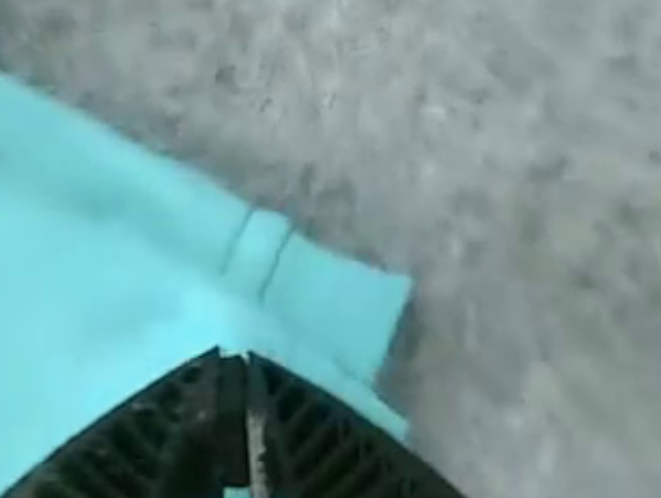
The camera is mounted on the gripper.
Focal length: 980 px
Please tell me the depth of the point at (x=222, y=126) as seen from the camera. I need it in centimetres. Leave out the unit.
15.1

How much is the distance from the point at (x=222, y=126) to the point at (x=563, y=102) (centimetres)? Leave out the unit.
5.3

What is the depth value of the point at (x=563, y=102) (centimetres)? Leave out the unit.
15.4

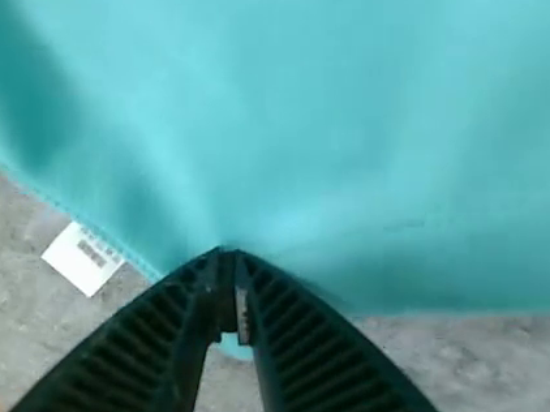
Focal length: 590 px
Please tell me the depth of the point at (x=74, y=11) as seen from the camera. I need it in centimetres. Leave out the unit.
10.6

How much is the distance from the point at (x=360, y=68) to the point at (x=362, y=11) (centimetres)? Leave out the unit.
1.0

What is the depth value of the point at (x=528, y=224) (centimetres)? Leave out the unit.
11.4

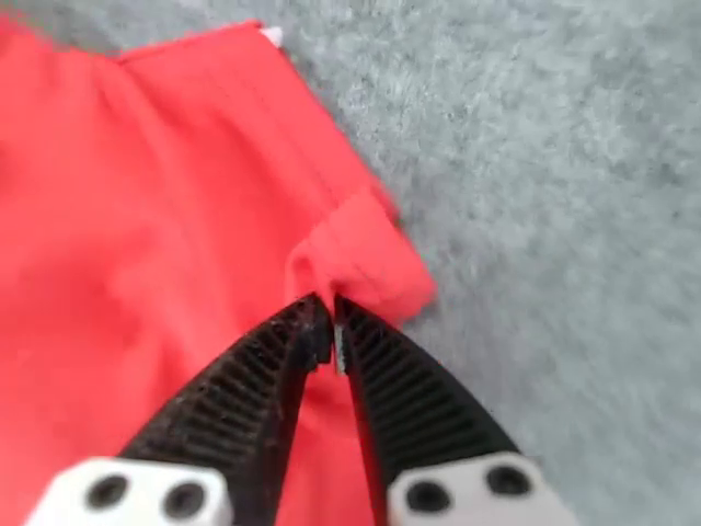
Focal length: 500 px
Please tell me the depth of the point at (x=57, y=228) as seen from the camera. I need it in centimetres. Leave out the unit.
12.6

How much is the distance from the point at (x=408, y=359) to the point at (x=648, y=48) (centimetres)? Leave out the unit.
10.5

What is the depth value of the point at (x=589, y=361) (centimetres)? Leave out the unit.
15.5

